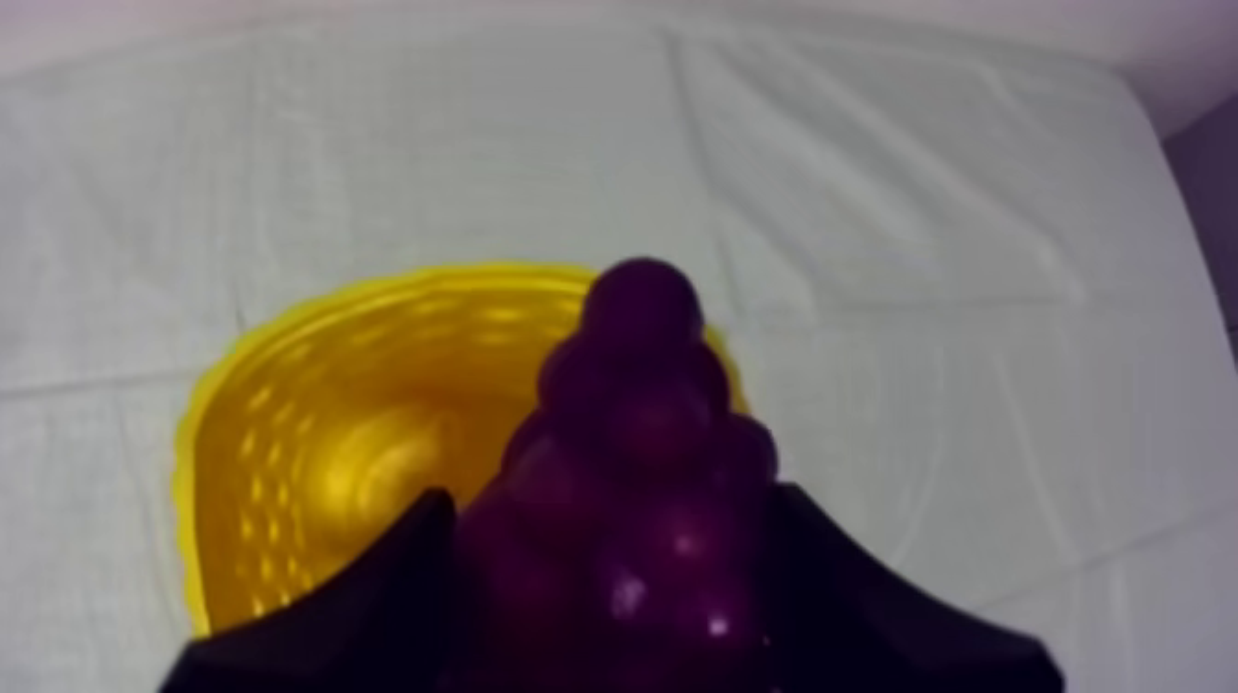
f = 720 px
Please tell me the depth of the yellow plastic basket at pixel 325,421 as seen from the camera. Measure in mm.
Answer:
268
